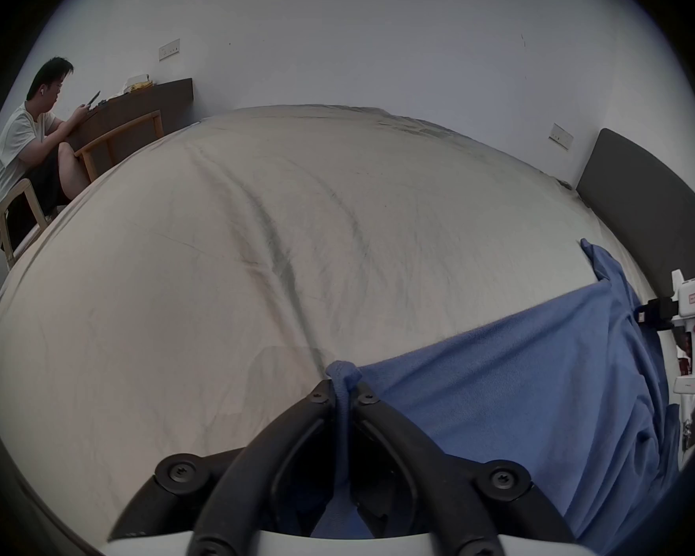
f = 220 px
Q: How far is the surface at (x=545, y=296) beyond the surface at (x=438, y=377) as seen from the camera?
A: 1.9 in
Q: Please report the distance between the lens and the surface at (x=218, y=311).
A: 5.0 in
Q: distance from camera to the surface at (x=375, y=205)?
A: 9.1 in
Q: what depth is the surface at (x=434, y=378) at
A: 4.8 in
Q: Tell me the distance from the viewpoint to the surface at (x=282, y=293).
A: 5.5 in
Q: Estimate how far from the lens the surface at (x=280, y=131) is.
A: 17.4 in
